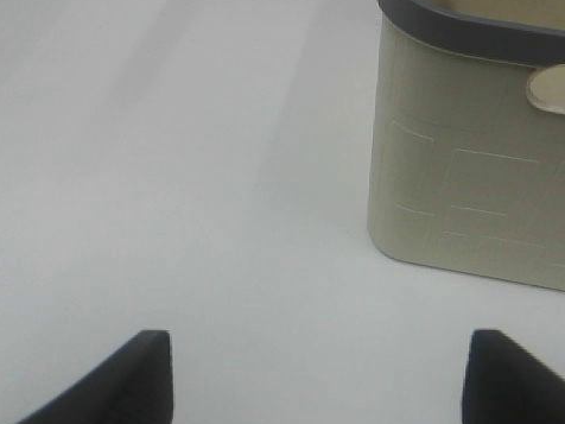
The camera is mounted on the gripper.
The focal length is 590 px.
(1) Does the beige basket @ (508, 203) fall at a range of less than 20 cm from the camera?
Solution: no
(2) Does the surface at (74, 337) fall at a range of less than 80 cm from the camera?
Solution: yes
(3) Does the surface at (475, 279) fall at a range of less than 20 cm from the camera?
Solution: no
